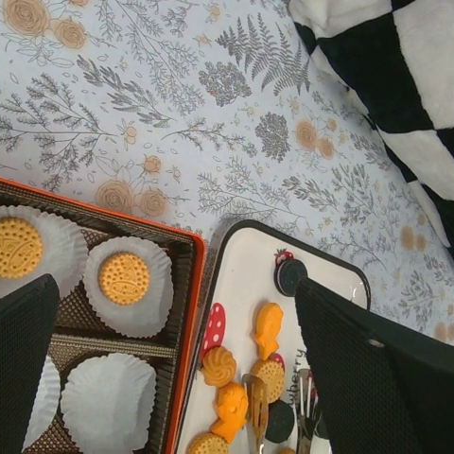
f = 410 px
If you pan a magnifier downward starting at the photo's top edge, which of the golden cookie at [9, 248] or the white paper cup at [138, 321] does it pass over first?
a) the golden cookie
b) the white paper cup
a
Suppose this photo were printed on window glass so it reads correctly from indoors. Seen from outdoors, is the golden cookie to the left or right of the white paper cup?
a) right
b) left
a
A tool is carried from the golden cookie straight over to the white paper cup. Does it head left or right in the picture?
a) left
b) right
b
